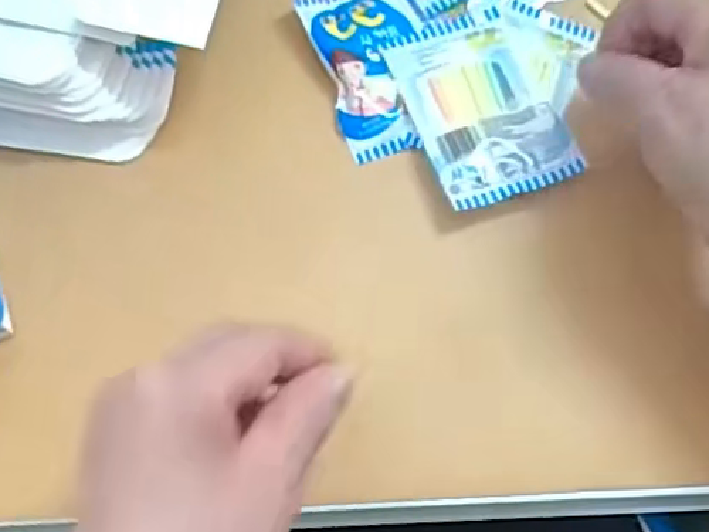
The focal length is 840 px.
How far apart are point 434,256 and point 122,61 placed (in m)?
0.17

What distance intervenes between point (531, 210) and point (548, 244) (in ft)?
0.06

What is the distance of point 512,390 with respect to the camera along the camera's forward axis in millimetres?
370

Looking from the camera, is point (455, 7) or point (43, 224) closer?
point (43, 224)

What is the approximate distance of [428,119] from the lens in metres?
0.40

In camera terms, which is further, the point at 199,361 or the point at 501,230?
the point at 501,230

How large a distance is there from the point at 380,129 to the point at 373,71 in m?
0.03

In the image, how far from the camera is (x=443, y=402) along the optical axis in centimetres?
37.0

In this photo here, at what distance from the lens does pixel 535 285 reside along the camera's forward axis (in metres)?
0.38

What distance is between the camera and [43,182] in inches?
15.83

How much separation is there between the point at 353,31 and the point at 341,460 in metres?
0.21

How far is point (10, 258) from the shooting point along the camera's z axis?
385 millimetres

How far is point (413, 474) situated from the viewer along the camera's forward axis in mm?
361

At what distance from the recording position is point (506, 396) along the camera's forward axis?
1.212 feet

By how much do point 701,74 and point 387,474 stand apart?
20.3 cm

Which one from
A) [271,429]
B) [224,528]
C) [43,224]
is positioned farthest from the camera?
[43,224]

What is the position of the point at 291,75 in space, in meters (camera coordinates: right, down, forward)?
(-0.032, -0.096, 0.425)

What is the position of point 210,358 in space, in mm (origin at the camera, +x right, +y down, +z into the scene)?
(-44, 28, 254)

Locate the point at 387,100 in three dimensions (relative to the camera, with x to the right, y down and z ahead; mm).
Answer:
(16, -81, 410)

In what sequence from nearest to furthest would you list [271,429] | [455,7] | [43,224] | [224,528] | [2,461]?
[224,528] < [271,429] < [2,461] < [43,224] < [455,7]

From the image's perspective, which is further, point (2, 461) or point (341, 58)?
point (341, 58)

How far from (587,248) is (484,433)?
96mm

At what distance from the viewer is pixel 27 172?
40.3 centimetres
